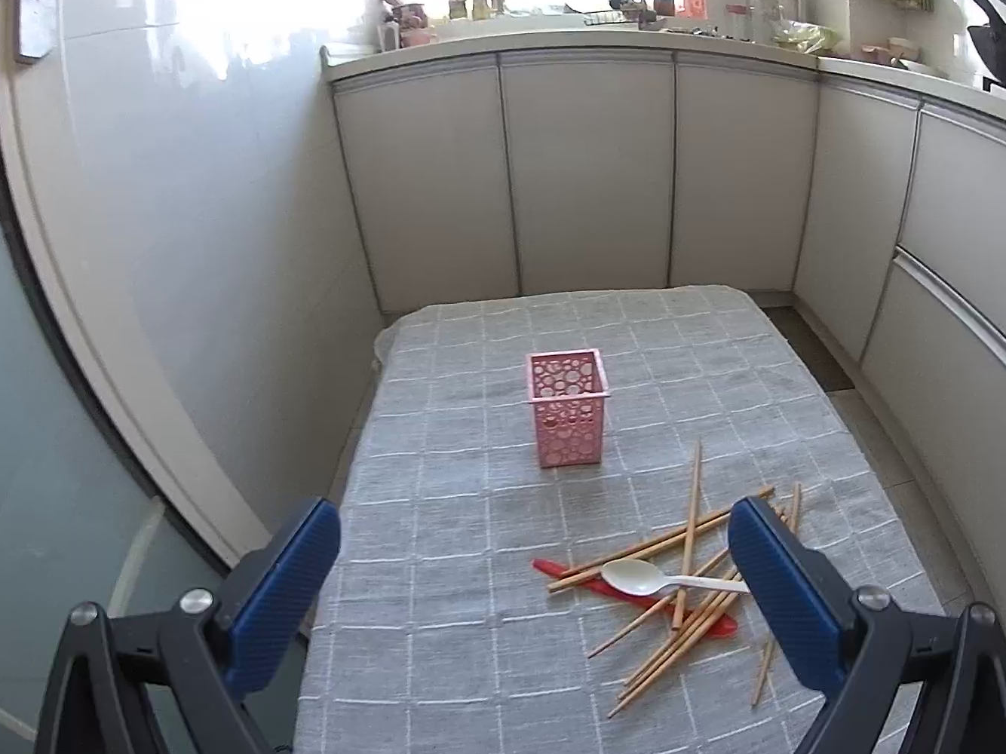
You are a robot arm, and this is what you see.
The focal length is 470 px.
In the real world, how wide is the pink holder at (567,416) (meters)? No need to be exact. 0.07
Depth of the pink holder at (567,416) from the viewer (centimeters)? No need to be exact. 43
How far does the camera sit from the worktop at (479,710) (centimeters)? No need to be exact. 28
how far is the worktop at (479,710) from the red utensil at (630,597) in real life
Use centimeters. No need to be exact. 15
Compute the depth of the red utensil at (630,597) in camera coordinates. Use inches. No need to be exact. 14
